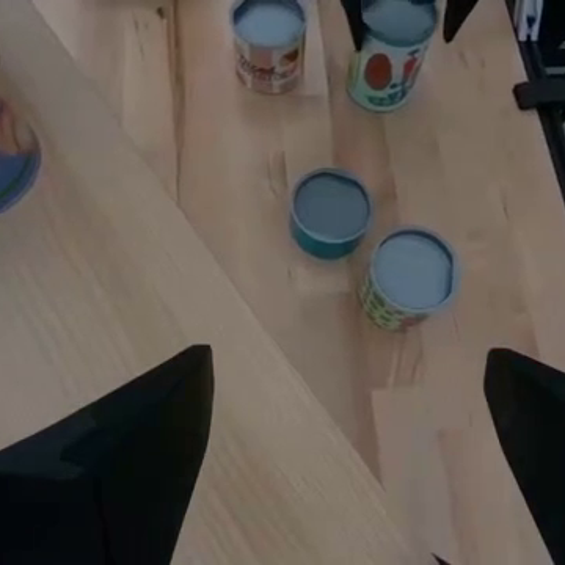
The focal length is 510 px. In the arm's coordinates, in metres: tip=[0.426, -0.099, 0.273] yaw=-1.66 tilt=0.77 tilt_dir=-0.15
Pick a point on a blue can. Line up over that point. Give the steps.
Blue can: at (330, 206)
Where the gripper would land: (320, 446)
Offset right in the picture ≈ 0.016 m
Offset up in the picture ≈ 0.193 m
Picture right, in the arm's axes = (cos(yaw), sin(yaw)) = (cos(-1.66), sin(-1.66)) = (-0.089, -0.996)
Picture up, in the arm's axes = (-sin(yaw), cos(yaw)) = (0.996, -0.089)
Move = offset right * picture right + offset up * picture up = 0.016 * (-0.089, -0.996) + 0.193 * (0.996, -0.089) = (0.191, -0.033) m
New position = tip + move = (0.426, -0.099) + (0.191, -0.033) = (0.617, -0.132) m
Distance to move = sqrt(0.191^2 + (-0.033)^2) = 0.194 m
Lined up before the move (within 0.02 m)? 0.194 >= 0.02, so no
